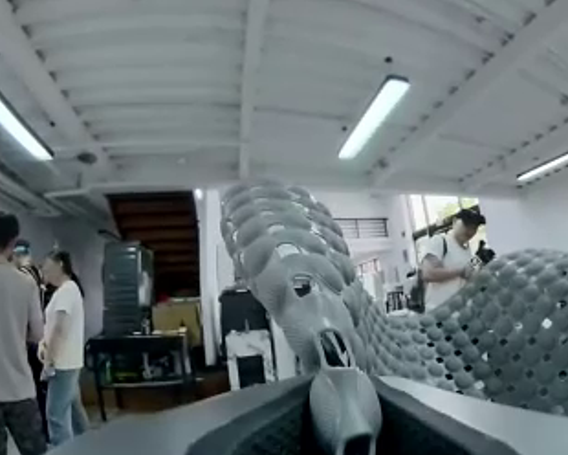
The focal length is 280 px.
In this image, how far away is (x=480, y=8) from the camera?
151.9cm

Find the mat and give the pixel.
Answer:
(303, 270)

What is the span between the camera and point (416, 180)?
408.1cm

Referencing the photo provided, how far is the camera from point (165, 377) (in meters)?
2.884

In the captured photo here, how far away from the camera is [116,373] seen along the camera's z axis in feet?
9.257

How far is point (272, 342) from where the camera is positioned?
8.952ft

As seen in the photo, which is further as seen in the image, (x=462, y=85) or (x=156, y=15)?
(x=462, y=85)

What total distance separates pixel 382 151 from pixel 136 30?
3211 mm

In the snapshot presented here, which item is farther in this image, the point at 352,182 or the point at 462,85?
the point at 352,182

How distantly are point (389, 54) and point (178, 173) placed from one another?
2.639 meters

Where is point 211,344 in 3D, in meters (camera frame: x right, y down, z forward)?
(-0.915, 1.399, 3.255)

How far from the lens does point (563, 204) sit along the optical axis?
340.4 cm

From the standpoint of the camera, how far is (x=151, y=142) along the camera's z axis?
301.4 cm

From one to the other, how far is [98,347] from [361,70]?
3925 mm

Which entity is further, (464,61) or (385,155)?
(385,155)

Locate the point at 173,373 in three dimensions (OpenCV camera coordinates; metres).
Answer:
(-1.312, 1.623, 2.922)

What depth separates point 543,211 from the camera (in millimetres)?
3737

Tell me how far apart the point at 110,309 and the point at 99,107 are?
2244mm
